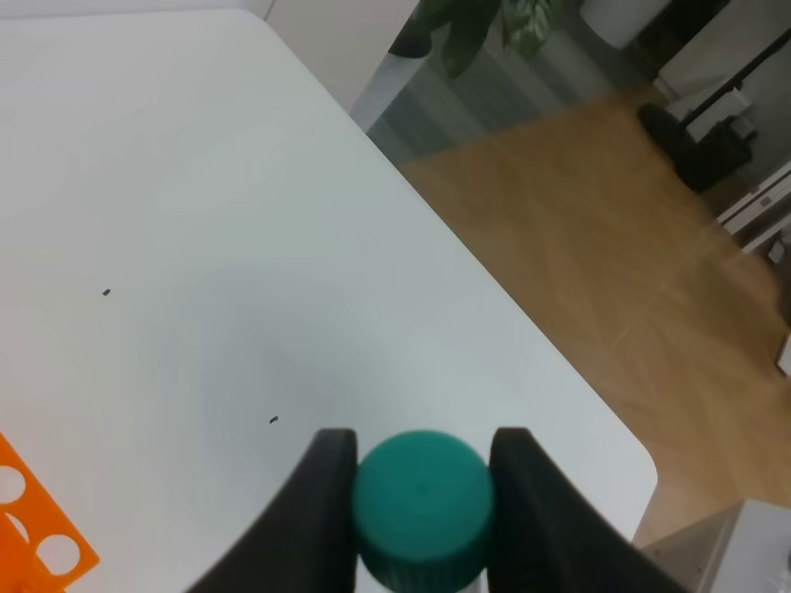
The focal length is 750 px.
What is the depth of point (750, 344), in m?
3.040
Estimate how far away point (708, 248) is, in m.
3.337
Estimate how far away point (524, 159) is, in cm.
277.5
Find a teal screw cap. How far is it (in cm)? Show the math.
Position in the image: (424, 491)
Edges: (352, 512), (493, 512)
Apparent size = 493 − 352 = 141 px
Real size ≈ 1.9 cm
Distance = focal length × real size / apparent size = 750 × 1.9 / 141 = 10.1 cm
